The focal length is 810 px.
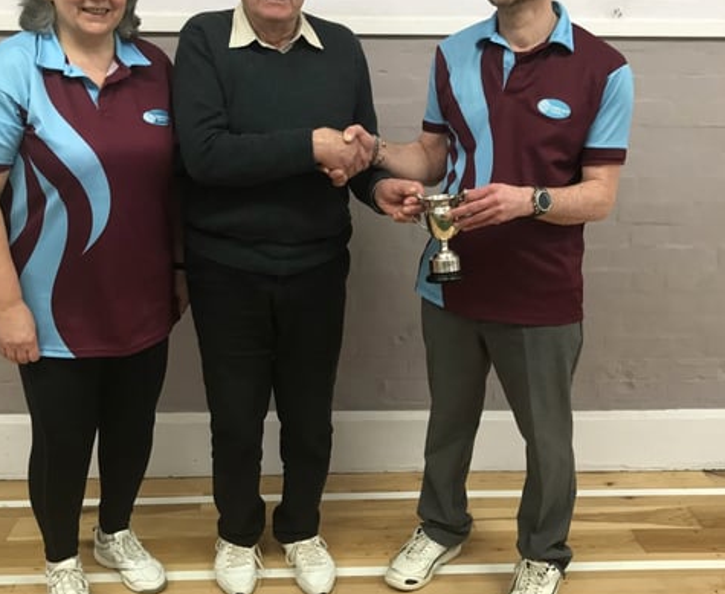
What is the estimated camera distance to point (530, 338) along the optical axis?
1.94 m

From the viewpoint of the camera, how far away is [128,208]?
5.82 ft

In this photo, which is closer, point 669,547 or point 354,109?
point 354,109

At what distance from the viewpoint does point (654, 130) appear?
8.70 ft

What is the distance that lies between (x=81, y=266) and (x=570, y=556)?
1.43 m

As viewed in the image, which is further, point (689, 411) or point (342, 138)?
point (689, 411)

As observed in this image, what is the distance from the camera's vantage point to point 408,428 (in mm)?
2802

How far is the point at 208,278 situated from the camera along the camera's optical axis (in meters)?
1.92

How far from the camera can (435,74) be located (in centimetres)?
202

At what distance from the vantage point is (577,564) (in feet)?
7.65

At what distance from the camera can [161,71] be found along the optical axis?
6.17ft

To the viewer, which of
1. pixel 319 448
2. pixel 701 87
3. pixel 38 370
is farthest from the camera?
pixel 701 87

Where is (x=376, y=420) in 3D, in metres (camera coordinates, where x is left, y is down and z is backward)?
(-0.05, 0.42, -2.79)

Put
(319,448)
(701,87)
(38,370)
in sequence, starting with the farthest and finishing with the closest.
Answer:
(701,87) > (319,448) > (38,370)

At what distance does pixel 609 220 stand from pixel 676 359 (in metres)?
0.55

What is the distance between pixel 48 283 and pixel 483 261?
1.00 metres

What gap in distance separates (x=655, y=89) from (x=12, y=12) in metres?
2.01

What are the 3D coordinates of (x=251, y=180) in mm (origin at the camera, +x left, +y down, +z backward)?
(249, -259, -1797)

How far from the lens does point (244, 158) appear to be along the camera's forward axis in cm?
177

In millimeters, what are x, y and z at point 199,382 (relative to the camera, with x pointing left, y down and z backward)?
(554, 289, -2727)

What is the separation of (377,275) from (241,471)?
2.91ft

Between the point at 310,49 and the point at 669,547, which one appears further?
the point at 669,547

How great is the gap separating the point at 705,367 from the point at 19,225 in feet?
7.44
